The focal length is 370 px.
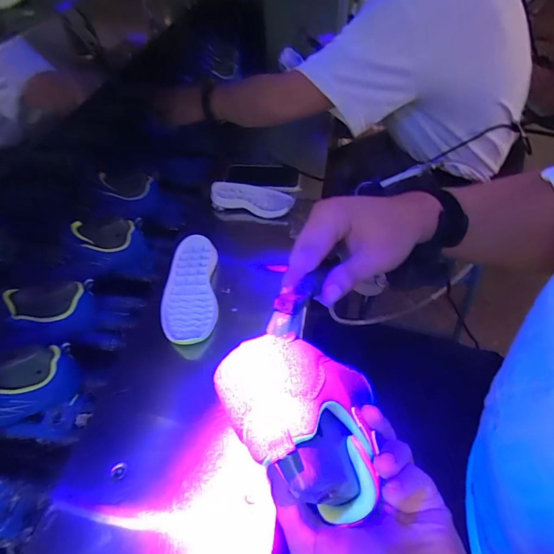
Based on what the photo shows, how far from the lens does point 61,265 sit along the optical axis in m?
0.61

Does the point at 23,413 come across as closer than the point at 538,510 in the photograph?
No

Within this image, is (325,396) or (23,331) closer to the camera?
(325,396)

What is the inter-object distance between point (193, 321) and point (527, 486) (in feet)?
1.35

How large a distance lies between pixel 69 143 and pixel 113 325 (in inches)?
21.77

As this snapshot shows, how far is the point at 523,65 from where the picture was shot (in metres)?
0.68

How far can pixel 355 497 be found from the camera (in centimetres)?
23.4

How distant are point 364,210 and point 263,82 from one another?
16.34 inches

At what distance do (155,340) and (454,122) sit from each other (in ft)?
2.16

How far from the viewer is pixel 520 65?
68.2 centimetres

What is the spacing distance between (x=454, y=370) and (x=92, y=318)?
1.938 feet

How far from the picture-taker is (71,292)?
1.774 feet

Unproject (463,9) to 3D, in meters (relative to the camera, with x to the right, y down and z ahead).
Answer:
(0.286, -0.410, 0.564)

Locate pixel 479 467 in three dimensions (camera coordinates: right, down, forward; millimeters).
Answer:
(201, 190, 365)

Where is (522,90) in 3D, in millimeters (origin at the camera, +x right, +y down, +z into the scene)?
(469, -357, 703)

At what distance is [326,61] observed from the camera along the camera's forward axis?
0.57 m

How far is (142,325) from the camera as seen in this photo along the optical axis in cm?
59.8

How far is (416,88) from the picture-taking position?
0.61 m

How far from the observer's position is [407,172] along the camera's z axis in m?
0.51

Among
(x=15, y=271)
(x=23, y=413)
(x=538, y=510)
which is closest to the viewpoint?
(x=538, y=510)

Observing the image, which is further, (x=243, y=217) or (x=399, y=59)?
(x=243, y=217)

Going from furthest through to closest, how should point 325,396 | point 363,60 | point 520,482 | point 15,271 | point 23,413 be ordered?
point 15,271
point 363,60
point 23,413
point 520,482
point 325,396

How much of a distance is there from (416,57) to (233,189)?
1.241 ft
